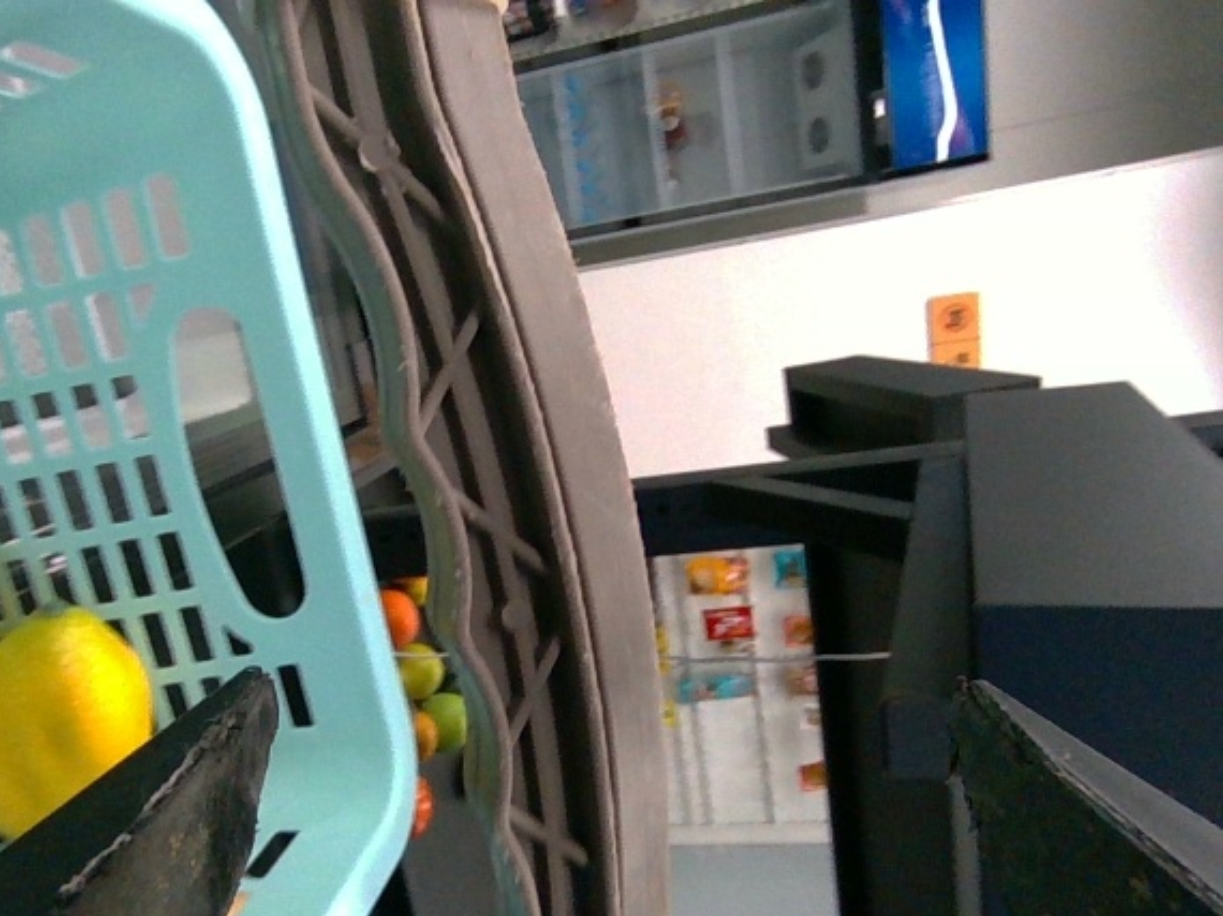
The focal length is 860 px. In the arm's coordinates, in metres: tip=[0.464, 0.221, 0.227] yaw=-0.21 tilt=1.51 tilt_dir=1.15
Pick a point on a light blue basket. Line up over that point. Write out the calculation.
Light blue basket: at (108, 258)
Where the gripper would land: (609, 703)
Gap right in the image ≈ 0.004 m
Gap up in the image ≈ 0.205 m
Image right, in the arm's axes = (cos(yaw), sin(yaw)) = (cos(-0.21), sin(-0.21)) = (0.978, -0.208)
Image up, in the arm's axes = (-sin(yaw), cos(yaw)) = (0.208, 0.978)
Move = gap right * image right + gap up * image up = 0.004 * (0.978, -0.208) + 0.205 * (0.208, 0.978) = (0.047, 0.200) m
Target = tip + move = (0.464, 0.221) + (0.047, 0.200) = (0.511, 0.421) m
Length of the move = sqrt(0.047^2 + 0.200^2) = 0.205 m
Lined up to begin with (within 0.02 m)? 0.205 >= 0.02, so no
